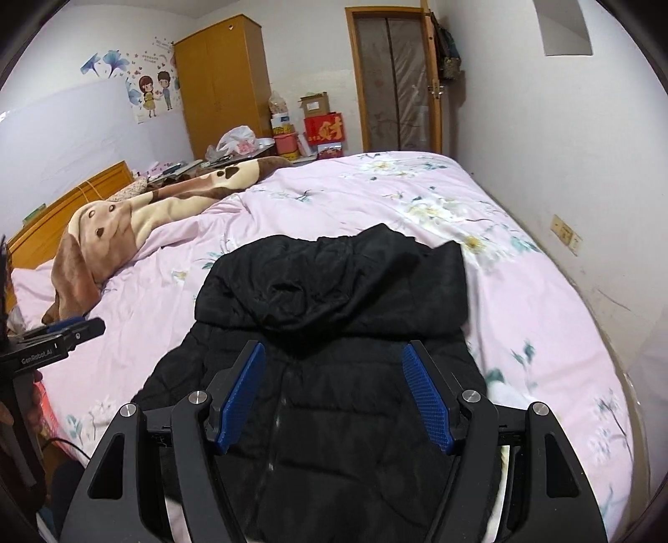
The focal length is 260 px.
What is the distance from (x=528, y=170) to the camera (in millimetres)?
1072

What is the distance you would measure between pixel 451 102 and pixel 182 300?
9.365 ft

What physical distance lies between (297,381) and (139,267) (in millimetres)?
754

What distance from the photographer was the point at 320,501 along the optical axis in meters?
0.178

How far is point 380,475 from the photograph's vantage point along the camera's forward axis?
0.192 m

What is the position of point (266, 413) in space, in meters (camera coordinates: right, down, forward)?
(-0.077, 0.157, 0.266)

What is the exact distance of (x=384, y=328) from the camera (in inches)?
13.41

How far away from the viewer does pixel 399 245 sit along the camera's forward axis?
0.387 meters

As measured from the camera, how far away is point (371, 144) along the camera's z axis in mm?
2635

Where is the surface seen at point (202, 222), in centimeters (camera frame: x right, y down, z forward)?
(-44.2, -19.7, 78.1)

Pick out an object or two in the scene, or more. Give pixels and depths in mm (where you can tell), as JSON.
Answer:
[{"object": "bed", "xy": [376, 184], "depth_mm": 850}, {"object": "wooden headboard", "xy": [63, 209]}, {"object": "door", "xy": [393, 79], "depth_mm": 2147}, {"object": "wooden wardrobe", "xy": [226, 79], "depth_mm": 1655}]

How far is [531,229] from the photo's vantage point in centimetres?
116.6

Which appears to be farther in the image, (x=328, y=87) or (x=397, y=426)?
(x=328, y=87)

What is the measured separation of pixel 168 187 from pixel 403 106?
2.631 meters

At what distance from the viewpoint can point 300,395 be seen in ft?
0.927

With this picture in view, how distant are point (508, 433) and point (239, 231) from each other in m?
0.775

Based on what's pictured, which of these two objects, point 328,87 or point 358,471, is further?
point 328,87

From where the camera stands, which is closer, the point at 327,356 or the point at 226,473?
the point at 226,473
